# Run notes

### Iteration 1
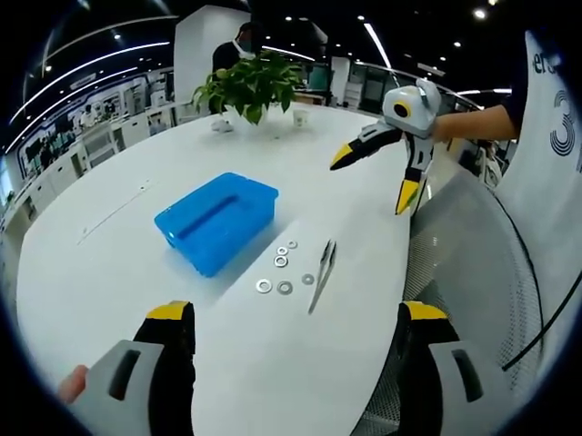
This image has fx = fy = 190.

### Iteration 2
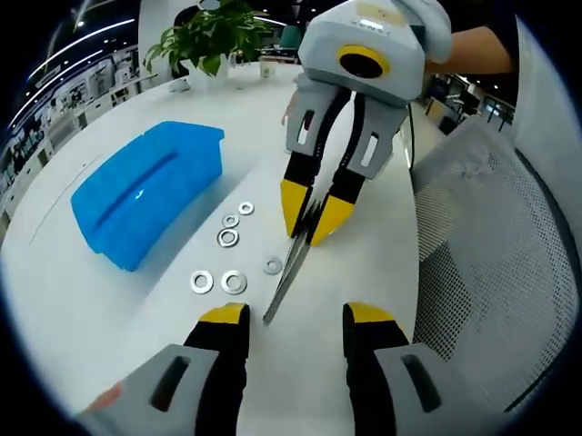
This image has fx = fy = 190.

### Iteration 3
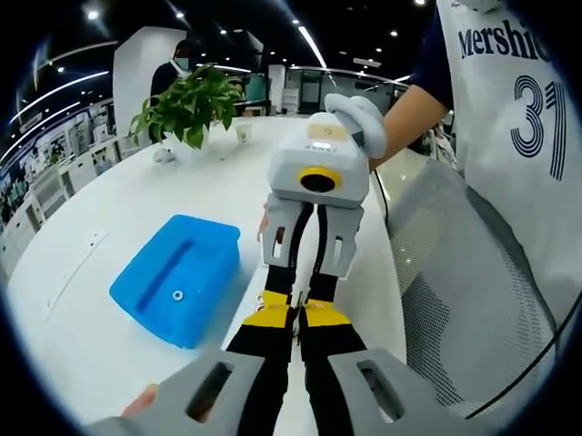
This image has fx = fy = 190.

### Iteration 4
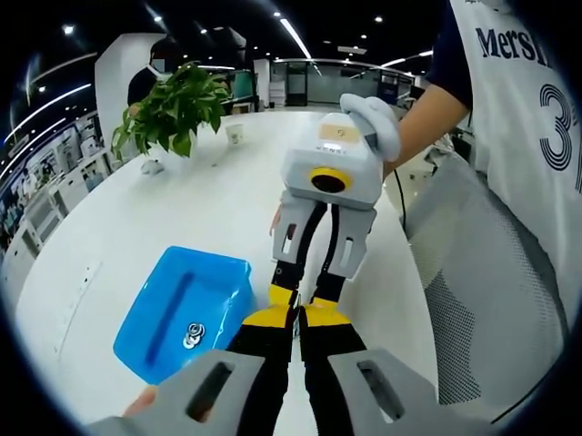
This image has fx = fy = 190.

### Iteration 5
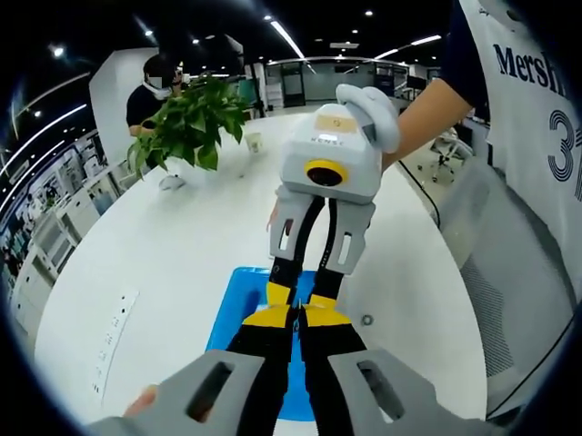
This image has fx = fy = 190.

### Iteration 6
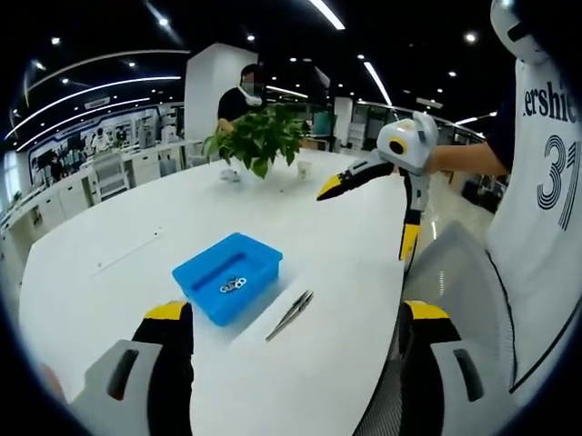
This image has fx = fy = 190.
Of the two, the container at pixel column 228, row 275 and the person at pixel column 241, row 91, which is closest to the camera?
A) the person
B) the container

B

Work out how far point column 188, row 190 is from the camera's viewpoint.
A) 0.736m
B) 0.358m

A

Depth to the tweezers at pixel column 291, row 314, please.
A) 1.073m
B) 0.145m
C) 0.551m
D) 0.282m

D

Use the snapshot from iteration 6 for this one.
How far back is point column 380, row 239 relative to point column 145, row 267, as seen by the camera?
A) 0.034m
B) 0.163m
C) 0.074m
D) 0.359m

B

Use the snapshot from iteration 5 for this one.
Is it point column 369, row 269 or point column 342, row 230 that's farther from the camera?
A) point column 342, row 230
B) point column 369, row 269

B

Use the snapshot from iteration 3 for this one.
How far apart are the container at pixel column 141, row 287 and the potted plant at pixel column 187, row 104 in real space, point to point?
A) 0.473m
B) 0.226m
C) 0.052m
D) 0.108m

A

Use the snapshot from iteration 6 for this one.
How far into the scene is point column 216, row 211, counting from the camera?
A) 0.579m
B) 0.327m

A

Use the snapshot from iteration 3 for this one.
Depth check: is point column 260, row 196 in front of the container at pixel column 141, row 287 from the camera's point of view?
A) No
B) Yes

A

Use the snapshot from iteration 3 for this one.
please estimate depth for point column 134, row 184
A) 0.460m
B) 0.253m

A

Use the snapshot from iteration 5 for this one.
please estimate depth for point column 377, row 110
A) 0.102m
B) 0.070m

A

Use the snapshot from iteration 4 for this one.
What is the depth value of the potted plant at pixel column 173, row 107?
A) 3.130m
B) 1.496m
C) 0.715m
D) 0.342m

D

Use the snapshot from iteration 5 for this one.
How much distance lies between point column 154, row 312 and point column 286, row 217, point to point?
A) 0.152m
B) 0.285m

B

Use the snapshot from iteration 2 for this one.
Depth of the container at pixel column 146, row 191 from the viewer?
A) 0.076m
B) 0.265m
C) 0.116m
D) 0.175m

C

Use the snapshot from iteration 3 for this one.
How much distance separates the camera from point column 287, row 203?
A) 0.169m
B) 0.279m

A

